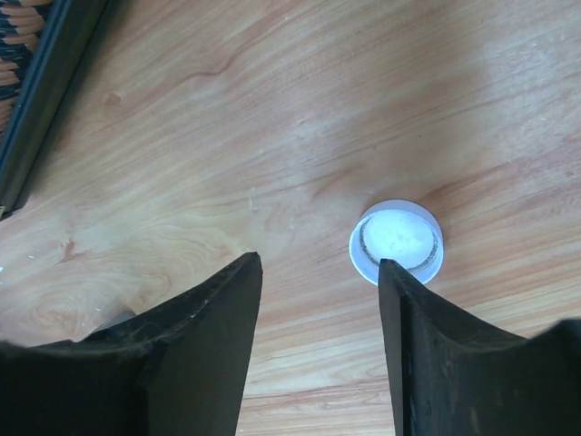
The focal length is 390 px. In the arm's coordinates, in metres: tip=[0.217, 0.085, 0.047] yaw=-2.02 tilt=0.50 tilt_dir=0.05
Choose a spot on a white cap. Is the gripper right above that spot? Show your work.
White cap: pixel (398, 232)
Going straight down, the gripper lands at: (341, 222)
Error right in the picture ≈ 0.027 m
Error up in the picture ≈ 0.000 m
Picture right, in the arm's axes = (cos(yaw), sin(yaw)) = (cos(-2.02), sin(-2.02)) = (-0.434, -0.901)
Picture up, in the arm's axes = (-sin(yaw), cos(yaw)) = (0.901, -0.434)
Move = error right × picture right + error up × picture up = 0.027 × (-0.434, -0.901) + 0.000 × (0.901, -0.434) = (-0.012, -0.024) m
Target = tip + move = (0.217, 0.085) + (-0.012, -0.024) = (0.205, 0.061) m
Distance to move = √((-0.012)² + (-0.024)²) = 0.027 m
Lined up (within 0.02 m)? 0.027 ≥ 0.02, so no
